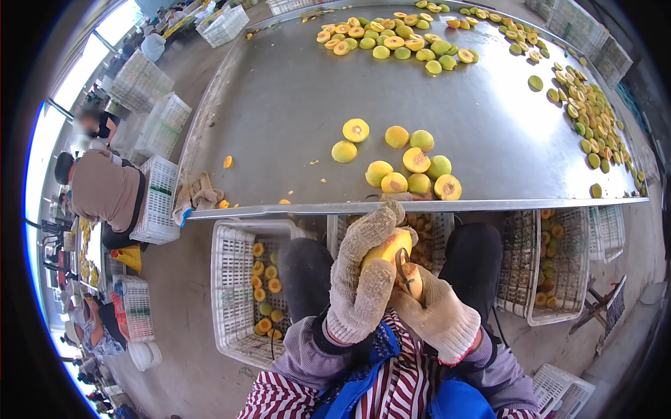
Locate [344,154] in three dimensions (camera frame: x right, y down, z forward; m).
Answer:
(-0.020, -0.136, 0.502)

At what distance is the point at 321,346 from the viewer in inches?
8.87

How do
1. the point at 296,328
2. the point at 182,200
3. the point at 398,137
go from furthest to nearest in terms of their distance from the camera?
the point at 182,200
the point at 398,137
the point at 296,328

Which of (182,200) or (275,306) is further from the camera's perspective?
(275,306)

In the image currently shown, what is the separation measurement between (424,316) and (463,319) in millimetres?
50

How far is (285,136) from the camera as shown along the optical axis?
56.6 centimetres

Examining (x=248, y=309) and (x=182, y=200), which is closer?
(x=182, y=200)

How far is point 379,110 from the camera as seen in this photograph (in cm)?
53.5

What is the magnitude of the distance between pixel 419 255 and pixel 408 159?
0.475m

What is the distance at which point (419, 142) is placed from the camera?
1.557 feet

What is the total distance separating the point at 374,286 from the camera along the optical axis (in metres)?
0.165

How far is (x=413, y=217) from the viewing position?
0.817 m

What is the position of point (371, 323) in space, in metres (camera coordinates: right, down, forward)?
(0.018, 0.108, 0.187)

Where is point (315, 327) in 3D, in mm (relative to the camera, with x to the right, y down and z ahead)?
(-48, 149, 242)

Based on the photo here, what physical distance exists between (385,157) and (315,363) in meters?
0.450

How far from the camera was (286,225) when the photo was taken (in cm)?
63.2

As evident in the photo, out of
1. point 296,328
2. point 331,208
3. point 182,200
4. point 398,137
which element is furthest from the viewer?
point 182,200

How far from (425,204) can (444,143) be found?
0.193 metres

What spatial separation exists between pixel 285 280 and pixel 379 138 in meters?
0.398

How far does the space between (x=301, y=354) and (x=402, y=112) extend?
0.573m

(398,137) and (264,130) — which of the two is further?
(264,130)

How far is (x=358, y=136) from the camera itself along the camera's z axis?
0.490m

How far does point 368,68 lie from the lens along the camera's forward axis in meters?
0.581
